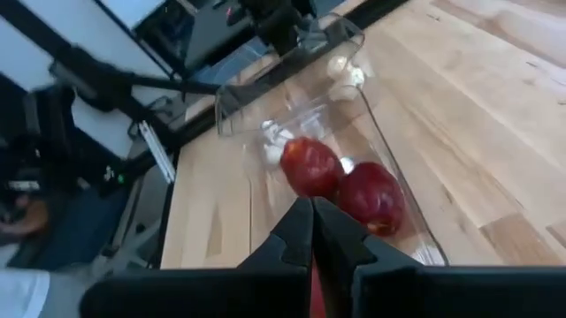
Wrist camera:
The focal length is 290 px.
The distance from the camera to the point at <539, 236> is 9.6 inches.
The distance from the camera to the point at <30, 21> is 19.4 inches.
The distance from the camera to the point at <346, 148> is 16.7 inches.
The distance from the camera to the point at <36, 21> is 19.5 inches.
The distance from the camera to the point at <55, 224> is 68.3 inches.
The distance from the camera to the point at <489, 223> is 10.6 inches.
